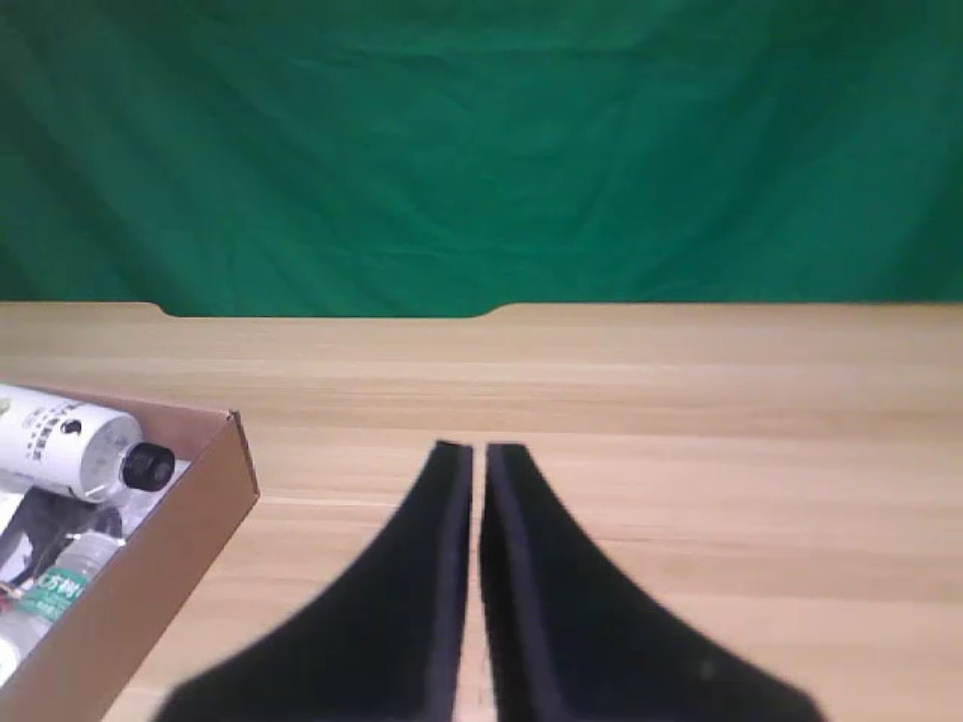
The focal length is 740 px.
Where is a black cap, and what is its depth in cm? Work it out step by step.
Location: (148, 462)
Edge pixels: (143, 488), (153, 444)
Size in pixels = √((153 − 143)² + (488 − 444)²) = 45 px
True size ≈ 2.8 cm
Distance = focal length × true size / size in pixels = 740 × 2.8 / 45 = 46.0 cm
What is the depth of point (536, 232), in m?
1.01
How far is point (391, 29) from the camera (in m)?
0.87
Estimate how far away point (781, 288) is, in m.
1.01
